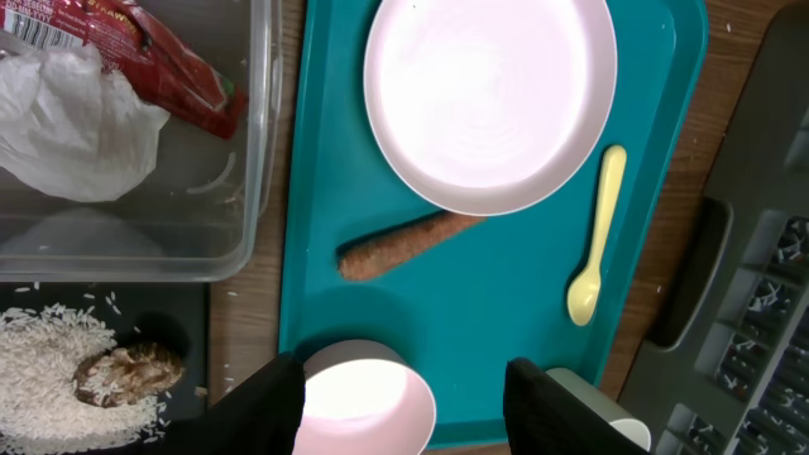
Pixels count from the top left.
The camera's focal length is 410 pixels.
The lateral and vertical move bringing the gripper in line with the crumpled napkin seen at (70, 120) is 0.168 metres to the left and 0.031 metres up.
The lateral and vertical move bringing the gripper in line with the red wrapper seen at (166, 52) is 0.130 metres to the left and 0.061 metres up.
The lateral and vertical move bringing the gripper in line with the tray bowl seen at (368, 407) is 0.031 metres to the left and 0.213 metres down.
From the hand's current position, the teal tray seen at (506, 291) is to the right.
The forward offset of the teal tray seen at (506, 291) from the gripper's fingertips along the approach axis is 0.225 metres.
